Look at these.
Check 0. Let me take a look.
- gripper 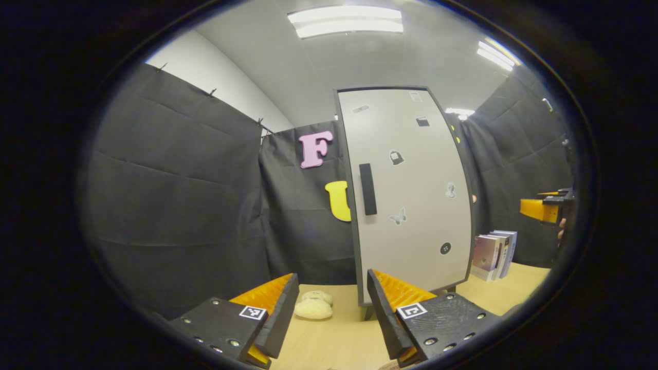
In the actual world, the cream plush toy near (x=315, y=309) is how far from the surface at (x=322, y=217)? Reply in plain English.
About 66.9 centimetres apart.
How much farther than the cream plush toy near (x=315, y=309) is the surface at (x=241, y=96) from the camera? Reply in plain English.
115.0 centimetres, approximately.
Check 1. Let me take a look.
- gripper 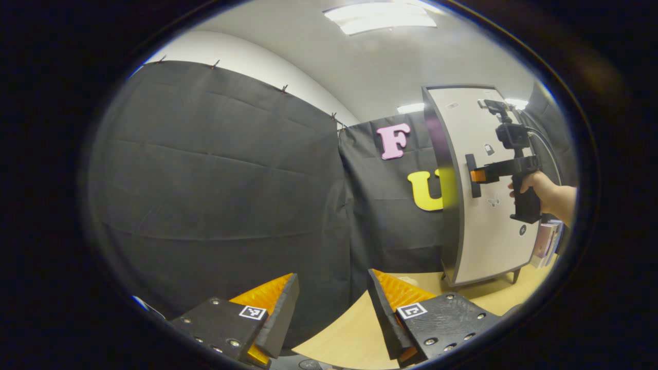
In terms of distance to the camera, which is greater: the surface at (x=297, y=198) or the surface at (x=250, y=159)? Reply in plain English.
The surface at (x=297, y=198) is deeper.
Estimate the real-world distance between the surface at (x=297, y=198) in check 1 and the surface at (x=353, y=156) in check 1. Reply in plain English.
Looks like 65.7 centimetres.
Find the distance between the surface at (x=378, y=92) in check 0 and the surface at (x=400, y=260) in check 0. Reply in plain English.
63.5 centimetres
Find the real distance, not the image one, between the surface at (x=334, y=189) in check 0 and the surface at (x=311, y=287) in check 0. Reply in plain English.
~78.3 centimetres
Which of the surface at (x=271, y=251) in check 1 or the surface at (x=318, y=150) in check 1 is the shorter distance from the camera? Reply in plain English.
Closer: the surface at (x=271, y=251) in check 1
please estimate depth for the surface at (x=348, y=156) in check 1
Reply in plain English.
Approximately 136.8 centimetres.
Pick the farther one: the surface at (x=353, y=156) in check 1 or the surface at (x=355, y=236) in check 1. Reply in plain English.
I'd go with the surface at (x=353, y=156) in check 1.
